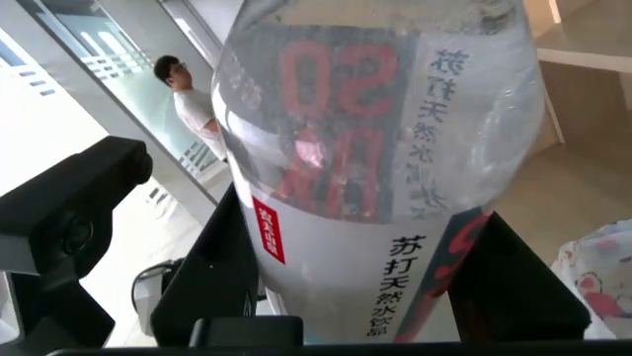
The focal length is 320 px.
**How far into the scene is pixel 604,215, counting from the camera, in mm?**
roughly 596 mm

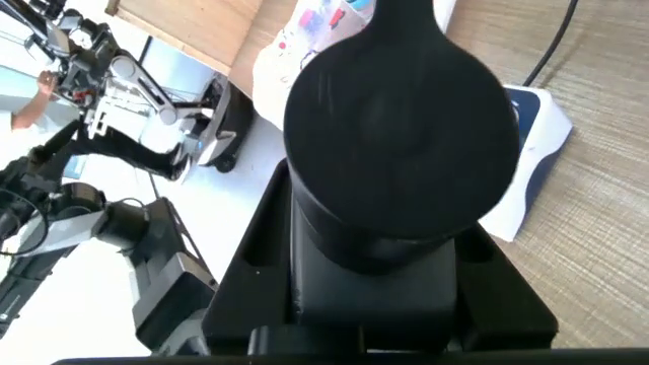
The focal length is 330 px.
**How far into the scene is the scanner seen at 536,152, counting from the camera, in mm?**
roughly 239 mm

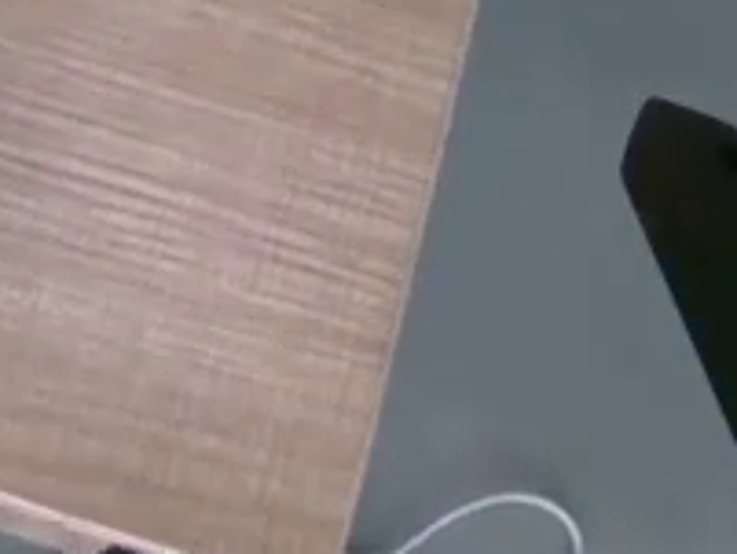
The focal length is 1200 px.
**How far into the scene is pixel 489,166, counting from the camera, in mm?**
roughly 1105 mm

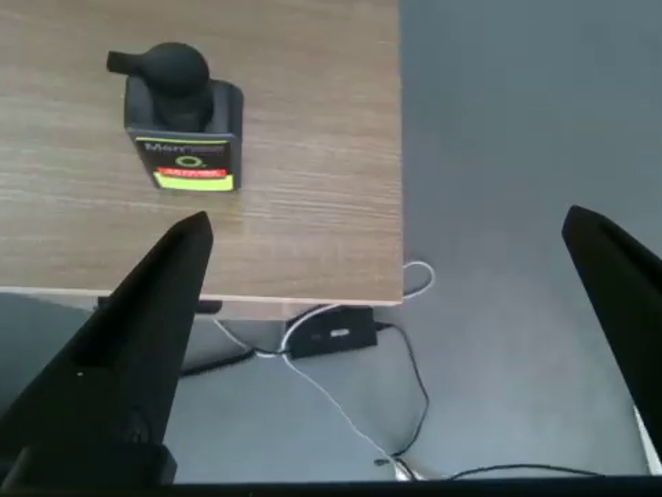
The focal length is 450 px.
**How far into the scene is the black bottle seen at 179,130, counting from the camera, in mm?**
roughly 250 mm

